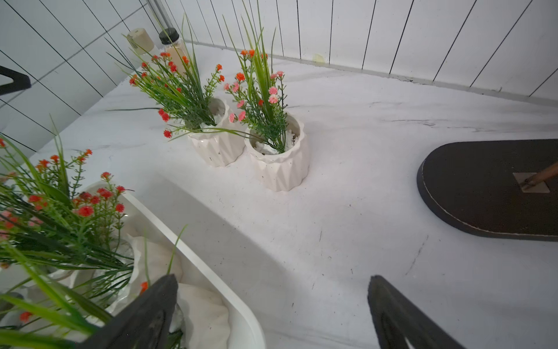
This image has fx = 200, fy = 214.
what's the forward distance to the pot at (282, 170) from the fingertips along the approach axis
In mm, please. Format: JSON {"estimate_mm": 178}
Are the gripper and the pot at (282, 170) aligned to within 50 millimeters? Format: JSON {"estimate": true}
